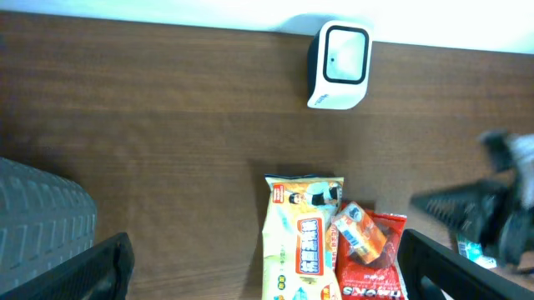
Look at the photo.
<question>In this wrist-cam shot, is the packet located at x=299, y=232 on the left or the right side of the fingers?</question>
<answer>Right, I think.</answer>
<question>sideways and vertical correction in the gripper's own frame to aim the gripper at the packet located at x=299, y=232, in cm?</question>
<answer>Go 5 centimeters to the right and 22 centimeters down.</answer>
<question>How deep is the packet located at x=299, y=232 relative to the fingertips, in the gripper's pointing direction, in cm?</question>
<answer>Roughly 24 centimeters.</answer>
